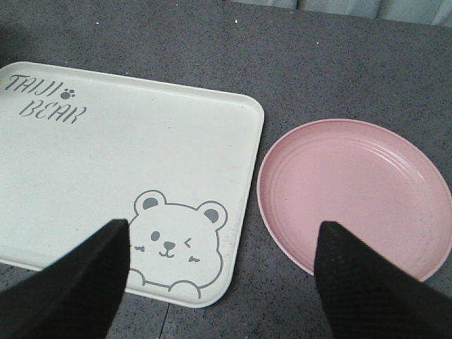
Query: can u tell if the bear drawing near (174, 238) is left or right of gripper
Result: left
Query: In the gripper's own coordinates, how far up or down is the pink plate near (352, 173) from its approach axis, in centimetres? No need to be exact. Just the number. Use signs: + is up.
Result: -9
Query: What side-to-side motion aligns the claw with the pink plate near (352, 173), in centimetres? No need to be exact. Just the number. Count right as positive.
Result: 15
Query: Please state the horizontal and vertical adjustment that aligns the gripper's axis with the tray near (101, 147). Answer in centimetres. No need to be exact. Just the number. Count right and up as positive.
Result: (-15, -7)
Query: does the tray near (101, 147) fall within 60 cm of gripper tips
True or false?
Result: True.
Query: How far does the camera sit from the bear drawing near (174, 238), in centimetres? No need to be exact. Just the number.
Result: 37
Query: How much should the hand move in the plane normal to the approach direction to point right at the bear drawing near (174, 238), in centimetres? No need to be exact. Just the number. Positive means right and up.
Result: (-5, -14)
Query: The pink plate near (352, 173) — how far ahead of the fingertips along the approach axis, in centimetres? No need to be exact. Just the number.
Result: 27
